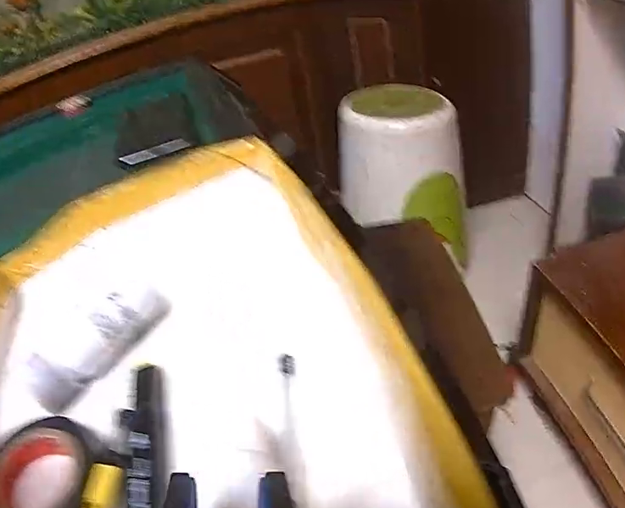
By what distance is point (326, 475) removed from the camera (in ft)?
0.557

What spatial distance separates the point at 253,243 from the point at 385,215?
3.243 feet

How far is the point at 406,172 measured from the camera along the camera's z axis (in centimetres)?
116.7

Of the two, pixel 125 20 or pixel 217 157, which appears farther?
pixel 125 20

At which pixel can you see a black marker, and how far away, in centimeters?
[145, 432], 18.6 centimeters

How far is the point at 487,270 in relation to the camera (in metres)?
1.383

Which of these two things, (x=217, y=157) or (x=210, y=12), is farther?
(x=210, y=12)

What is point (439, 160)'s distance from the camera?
1.163m

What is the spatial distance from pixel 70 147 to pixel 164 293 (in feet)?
1.148

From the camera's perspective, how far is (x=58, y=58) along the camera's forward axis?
46.04 inches

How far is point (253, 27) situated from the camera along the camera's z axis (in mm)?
1295

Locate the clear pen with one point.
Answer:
[285,364]

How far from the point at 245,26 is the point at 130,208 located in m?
1.154

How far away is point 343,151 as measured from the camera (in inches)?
49.35

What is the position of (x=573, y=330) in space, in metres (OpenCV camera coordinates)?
(0.460, 0.112, 0.825)

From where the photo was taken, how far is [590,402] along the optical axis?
800 mm

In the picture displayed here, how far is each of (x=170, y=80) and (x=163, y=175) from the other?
425 mm

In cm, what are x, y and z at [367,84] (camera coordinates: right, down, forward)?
(16.6, -48.5, 143.1)

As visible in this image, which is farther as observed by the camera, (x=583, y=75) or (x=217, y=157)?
(x=583, y=75)
